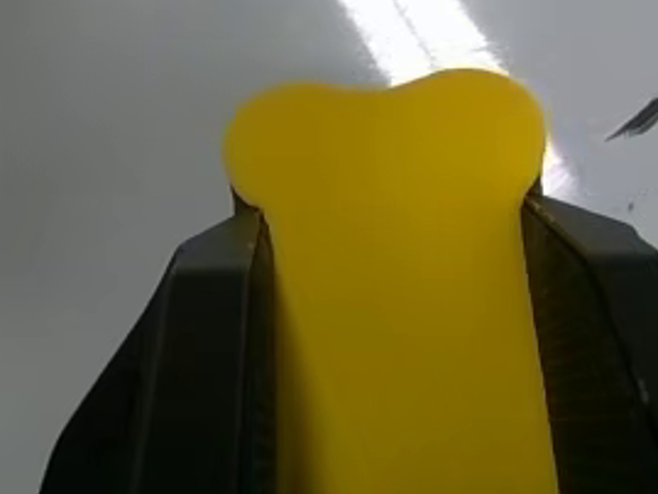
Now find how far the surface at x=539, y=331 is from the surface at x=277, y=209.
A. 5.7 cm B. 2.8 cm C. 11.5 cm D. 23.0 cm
B

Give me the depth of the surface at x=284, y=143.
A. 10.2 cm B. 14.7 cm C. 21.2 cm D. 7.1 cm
A

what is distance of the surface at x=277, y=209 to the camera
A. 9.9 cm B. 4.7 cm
A

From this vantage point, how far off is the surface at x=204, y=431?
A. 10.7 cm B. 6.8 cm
B

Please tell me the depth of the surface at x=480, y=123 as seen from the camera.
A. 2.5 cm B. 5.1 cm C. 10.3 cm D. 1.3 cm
C

